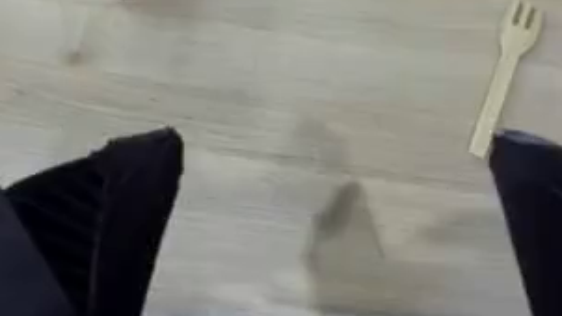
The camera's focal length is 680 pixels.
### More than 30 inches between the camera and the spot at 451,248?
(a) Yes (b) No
b

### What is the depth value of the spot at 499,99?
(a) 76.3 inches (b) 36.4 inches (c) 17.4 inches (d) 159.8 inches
c

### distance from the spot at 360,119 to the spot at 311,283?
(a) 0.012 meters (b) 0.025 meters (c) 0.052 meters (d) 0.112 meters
d

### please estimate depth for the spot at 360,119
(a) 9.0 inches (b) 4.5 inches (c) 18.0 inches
c

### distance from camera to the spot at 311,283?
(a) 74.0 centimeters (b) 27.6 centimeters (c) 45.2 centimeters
c

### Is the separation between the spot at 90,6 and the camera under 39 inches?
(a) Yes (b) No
a

